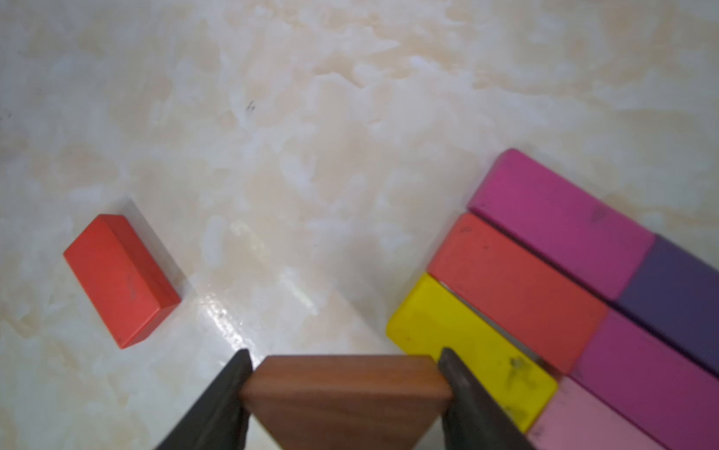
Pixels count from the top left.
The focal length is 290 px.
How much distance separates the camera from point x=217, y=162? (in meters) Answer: 0.151 meters.
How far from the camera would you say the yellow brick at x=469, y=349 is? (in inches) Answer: 4.8 inches.
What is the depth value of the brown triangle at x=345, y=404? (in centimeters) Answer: 7.8 centimeters.
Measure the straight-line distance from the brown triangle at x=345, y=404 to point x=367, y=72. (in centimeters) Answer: 13.3 centimeters.
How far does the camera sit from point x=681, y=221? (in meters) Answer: 0.127 meters.
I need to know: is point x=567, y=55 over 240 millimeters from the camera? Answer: No.
